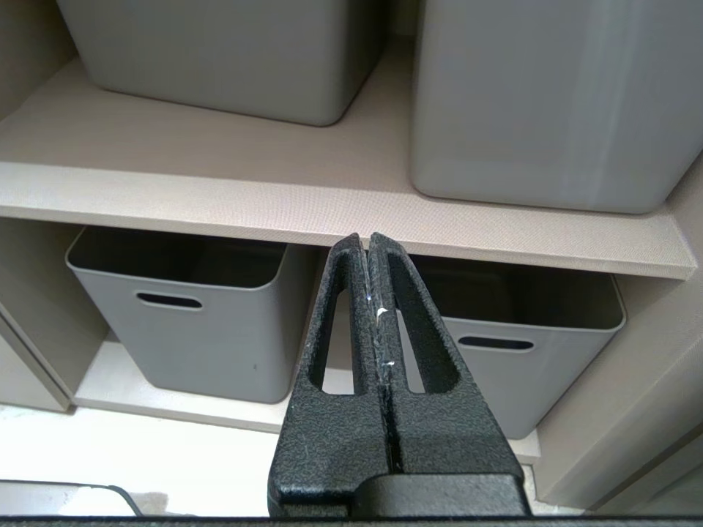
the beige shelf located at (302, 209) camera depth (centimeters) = 42
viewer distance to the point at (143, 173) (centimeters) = 45
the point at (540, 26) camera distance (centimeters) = 31
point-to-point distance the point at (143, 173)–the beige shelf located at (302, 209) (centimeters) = 17
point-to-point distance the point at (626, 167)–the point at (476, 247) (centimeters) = 14
